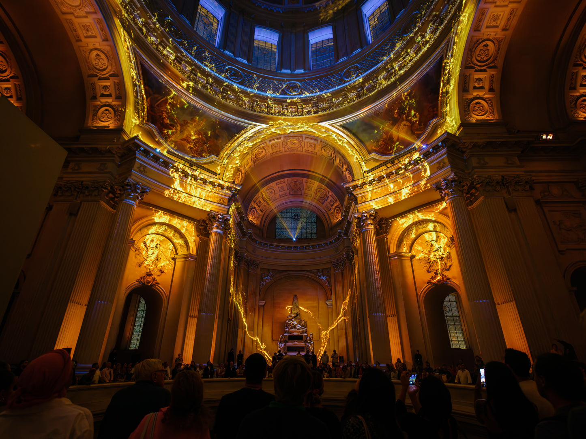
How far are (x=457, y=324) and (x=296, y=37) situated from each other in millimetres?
19784

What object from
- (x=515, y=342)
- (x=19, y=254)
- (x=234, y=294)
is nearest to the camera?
(x=19, y=254)

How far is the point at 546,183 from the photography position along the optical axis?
11.0 metres

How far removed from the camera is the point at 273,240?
70.7 ft

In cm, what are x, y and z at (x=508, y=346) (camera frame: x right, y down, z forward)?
(640, 377, 884)

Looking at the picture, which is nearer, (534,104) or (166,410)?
(166,410)

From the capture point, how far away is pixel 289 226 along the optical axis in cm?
2292

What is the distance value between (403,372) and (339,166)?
15.4 m

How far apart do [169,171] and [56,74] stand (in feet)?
18.9

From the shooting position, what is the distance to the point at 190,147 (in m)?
14.8

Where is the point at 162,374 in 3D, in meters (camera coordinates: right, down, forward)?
(-1.23, 1.46, 2.79)

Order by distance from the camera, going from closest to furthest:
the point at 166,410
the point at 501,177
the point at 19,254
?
the point at 166,410 → the point at 19,254 → the point at 501,177

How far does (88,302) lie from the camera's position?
960cm

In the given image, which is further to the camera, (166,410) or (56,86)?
(56,86)

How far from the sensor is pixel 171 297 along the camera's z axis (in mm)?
13453

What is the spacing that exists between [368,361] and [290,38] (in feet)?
66.1

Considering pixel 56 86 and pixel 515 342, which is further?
pixel 56 86

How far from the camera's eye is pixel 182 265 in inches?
550

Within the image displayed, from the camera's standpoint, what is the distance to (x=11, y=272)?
10.3 ft

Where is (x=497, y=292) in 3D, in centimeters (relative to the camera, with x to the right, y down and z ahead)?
(654, 232, 950)

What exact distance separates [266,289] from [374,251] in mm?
9463

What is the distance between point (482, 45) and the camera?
11.8 metres

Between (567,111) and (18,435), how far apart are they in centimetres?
1678
